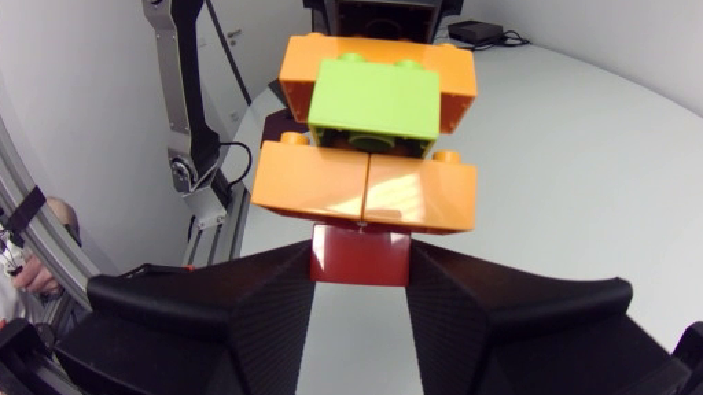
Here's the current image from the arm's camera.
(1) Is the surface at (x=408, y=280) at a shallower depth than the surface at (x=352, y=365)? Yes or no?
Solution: Yes
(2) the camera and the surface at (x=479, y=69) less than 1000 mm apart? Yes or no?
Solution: Yes
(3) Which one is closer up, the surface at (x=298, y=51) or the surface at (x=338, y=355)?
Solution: The surface at (x=298, y=51)
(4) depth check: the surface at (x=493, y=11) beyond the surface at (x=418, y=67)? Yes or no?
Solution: Yes
